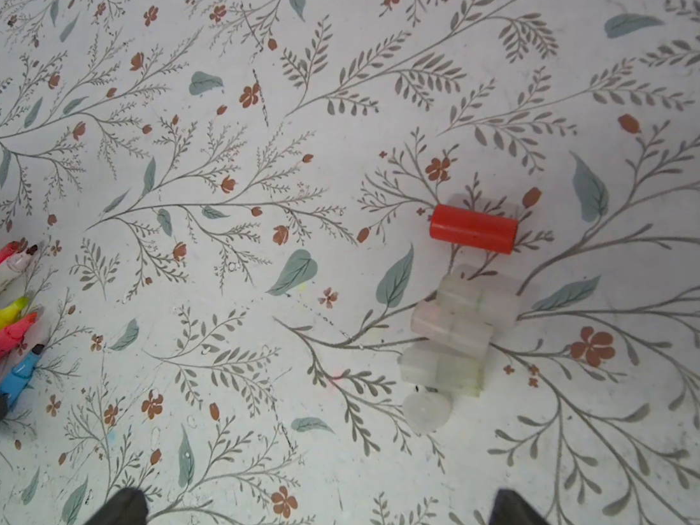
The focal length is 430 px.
### If horizontal pixel positions are counted from the image's left edge, is the red pen cap @ <457, 226>'s value larger or smaller than the gripper's?
Larger

### If we cropped this photo down to only its left half, would the red pen cap @ <457, 226> still be in it?
No

